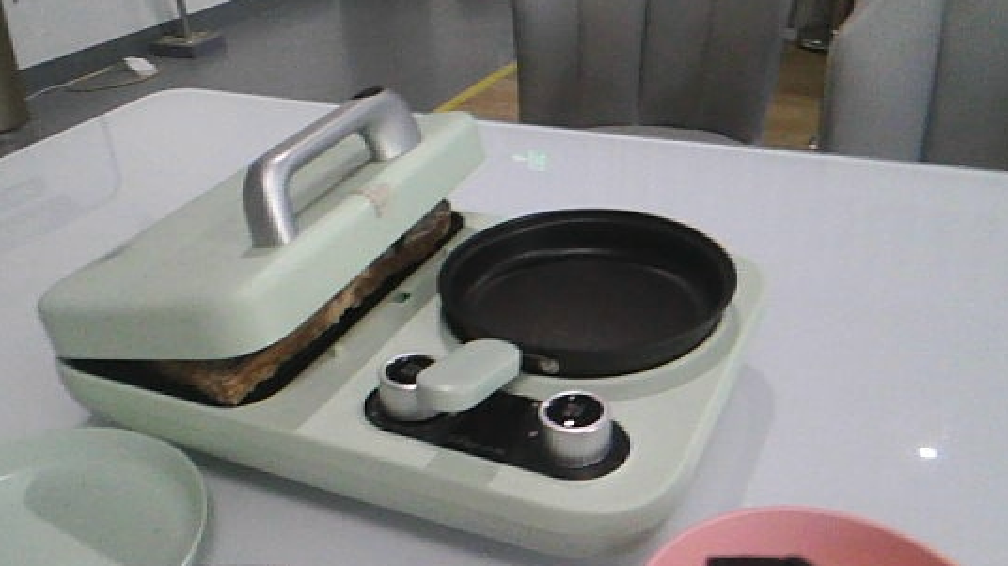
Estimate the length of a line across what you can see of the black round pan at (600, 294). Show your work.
Physical size ≈ 15.6 cm
Opposite edges: (441, 293), (732, 293)
Size in the image = 732 - 441 = 291 px
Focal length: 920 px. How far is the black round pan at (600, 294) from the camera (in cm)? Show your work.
Depth = focal length * physical size / size in the image = 920 * 15.6 / 291 = 49.3 cm
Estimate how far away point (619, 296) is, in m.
0.535
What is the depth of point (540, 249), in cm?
57.8
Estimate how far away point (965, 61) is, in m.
1.149
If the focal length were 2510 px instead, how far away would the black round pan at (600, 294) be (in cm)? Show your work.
Depth = focal length * physical size / size in the image = 2510 * 15.6 / 291 = 134.6 cm
